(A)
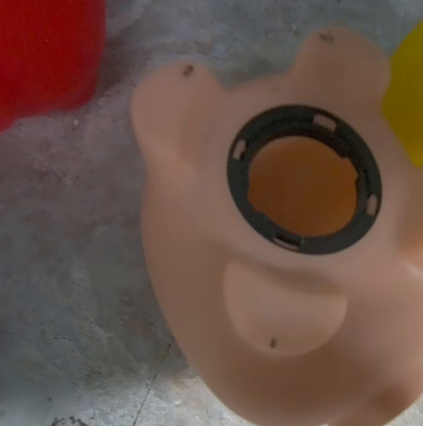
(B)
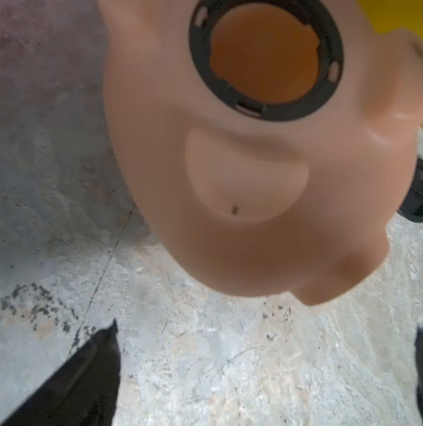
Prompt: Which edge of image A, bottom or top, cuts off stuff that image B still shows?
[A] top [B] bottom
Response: B

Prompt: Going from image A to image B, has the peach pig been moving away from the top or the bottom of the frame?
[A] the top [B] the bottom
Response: B

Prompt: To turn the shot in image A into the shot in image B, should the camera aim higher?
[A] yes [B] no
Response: B

